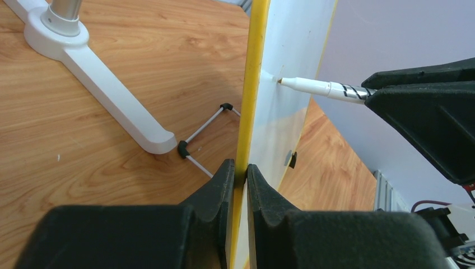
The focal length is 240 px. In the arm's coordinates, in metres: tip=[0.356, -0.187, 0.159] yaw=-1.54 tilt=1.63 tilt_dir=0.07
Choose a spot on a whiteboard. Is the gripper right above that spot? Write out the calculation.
Whiteboard: at (292, 36)
Going straight down, the gripper lands at: (240, 167)
Gap right in the picture ≈ -0.005 m, ignoring height (the point only appears right of the landing spot because of the viewpoint)
Gap up in the picture ≈ 0.065 m
Picture right, in the arm's axes = (cos(yaw), sin(yaw)) = (cos(-1.54), sin(-1.54)) = (0.031, -1.000)
Picture up, in the arm's axes = (-sin(yaw), cos(yaw)) = (1.000, 0.031)
Move = gap right · picture right + gap up · picture up = -0.005 · (0.031, -1.000) + 0.065 · (1.000, 0.031) = (0.065, 0.007) m
Target = tip + move = (0.356, -0.187) + (0.065, 0.007) = (0.421, -0.180) m
Distance to move = √(0.065² + 0.007²) = 0.065 m
Lined up (within 0.02 m)? 0.065 ≥ 0.02, so no
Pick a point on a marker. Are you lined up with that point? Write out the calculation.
Marker: at (332, 89)
Going straight down, the gripper lands at: (240, 167)
Gap right in the picture ≈ 0.022 m
Gap up in the picture ≈ 0.030 m
Picture right, in the arm's axes = (cos(yaw), sin(yaw)) = (cos(-1.54), sin(-1.54)) = (0.031, -1.000)
Picture up, in the arm's axes = (-sin(yaw), cos(yaw)) = (1.000, 0.031)
Move = gap right · picture right + gap up · picture up = 0.022 · (0.031, -1.000) + 0.030 · (1.000, 0.031) = (0.031, -0.021) m
Target = tip + move = (0.356, -0.187) + (0.031, -0.021) = (0.387, -0.208) m
Distance to move = √(0.031² + (-0.021)²) = 0.037 m
Lined up (within 0.02 m)? 0.037 ≥ 0.02, so no
